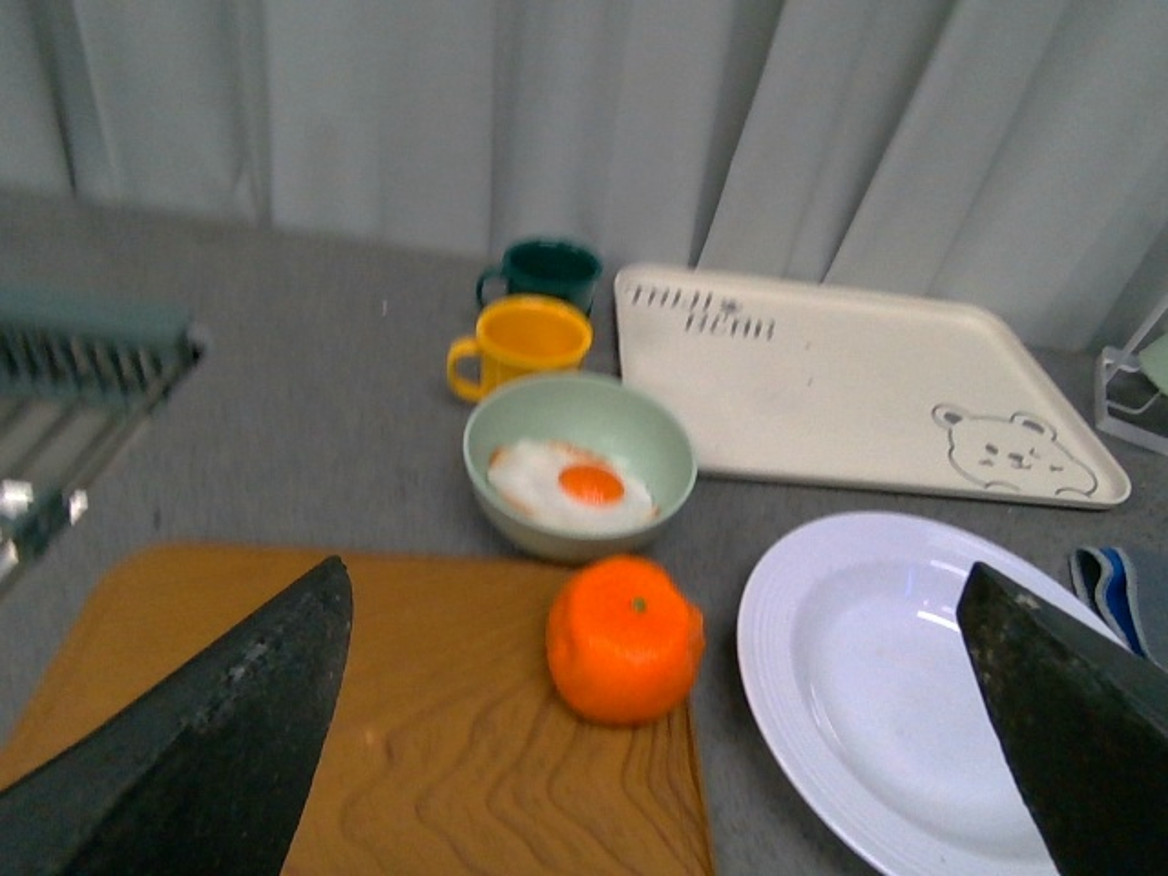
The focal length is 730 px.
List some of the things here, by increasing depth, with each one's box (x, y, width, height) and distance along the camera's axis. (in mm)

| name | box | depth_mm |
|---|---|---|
| brown wooden board | [0, 544, 714, 332] | 320 |
| white plate | [737, 513, 378, 363] | 384 |
| fried egg | [487, 438, 172, 97] | 429 |
| blue cloth | [1069, 546, 99, 124] | 442 |
| green bowl | [464, 372, 233, 192] | 466 |
| yellow mug | [447, 294, 146, 108] | 506 |
| green dish rack | [0, 287, 204, 290] | 572 |
| dark green mug | [476, 239, 126, 75] | 581 |
| beige bear tray | [615, 265, 517, 242] | 590 |

